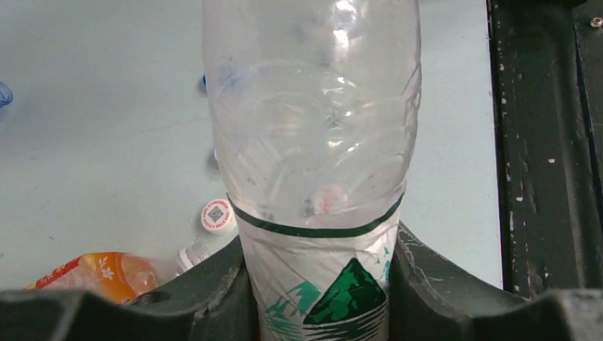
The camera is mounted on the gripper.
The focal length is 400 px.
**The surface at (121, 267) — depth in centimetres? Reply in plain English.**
From the viewpoint of this photo, the surface at (121, 267) is 30.8cm away.

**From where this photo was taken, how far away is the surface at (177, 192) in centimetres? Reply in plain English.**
Seen from the camera, the surface at (177, 192) lies at a depth of 37.2cm.

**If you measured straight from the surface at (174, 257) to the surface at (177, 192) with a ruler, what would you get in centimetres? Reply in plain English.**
The distance from the surface at (174, 257) to the surface at (177, 192) is 6.0cm.

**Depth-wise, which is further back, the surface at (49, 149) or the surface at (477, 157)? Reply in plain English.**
Seen from the camera, of the surface at (49, 149) and the surface at (477, 157) the further one is the surface at (49, 149).

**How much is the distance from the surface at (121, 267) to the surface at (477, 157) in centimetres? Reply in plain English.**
A string stretched from the surface at (121, 267) to the surface at (477, 157) would measure 28.2cm.

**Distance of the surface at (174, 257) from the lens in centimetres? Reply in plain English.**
In camera coordinates, the surface at (174, 257) has a depth of 34.5cm.

